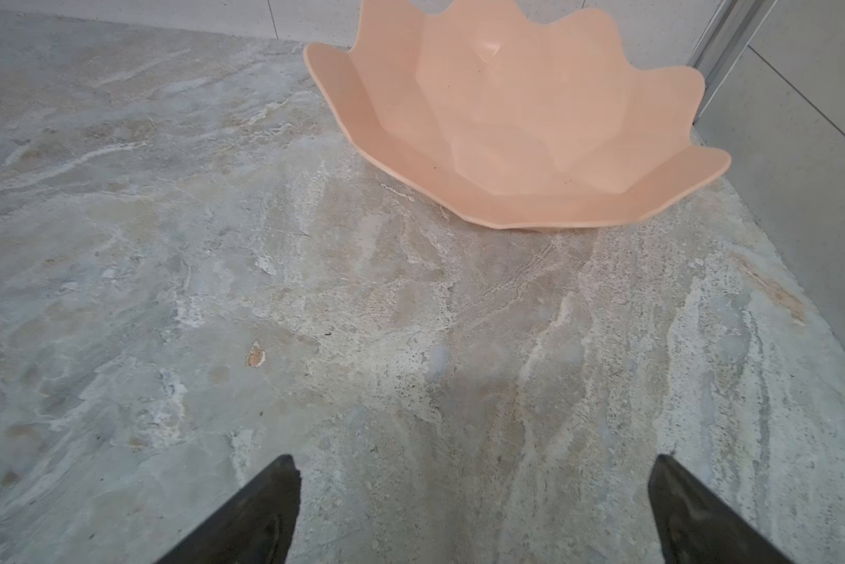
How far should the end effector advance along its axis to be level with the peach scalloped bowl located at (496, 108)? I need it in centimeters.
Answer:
26.1
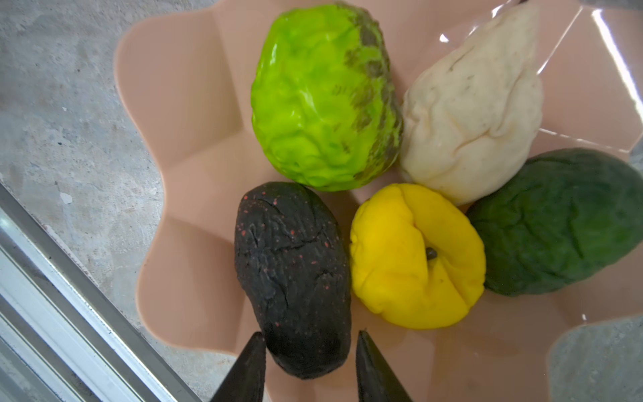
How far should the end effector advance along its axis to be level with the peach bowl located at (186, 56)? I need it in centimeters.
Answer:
5.7
